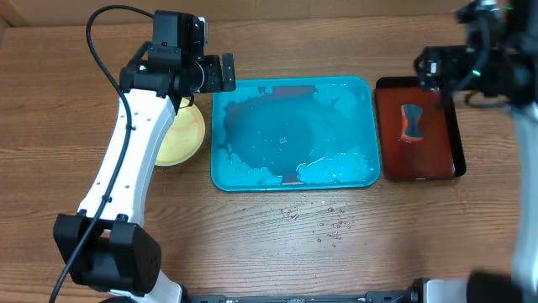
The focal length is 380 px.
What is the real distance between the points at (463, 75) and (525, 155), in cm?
17.5
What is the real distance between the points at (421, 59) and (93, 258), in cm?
54.2
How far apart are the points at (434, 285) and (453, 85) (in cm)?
33.4
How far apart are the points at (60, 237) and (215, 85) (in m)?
0.37
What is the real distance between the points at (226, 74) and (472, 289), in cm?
50.9
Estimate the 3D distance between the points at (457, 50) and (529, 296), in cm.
34.3
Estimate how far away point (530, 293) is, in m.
0.37
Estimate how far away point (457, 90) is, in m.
0.57
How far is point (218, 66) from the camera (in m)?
0.68
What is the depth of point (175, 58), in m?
0.57
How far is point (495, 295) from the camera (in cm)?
42.5
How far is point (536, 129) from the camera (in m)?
0.40
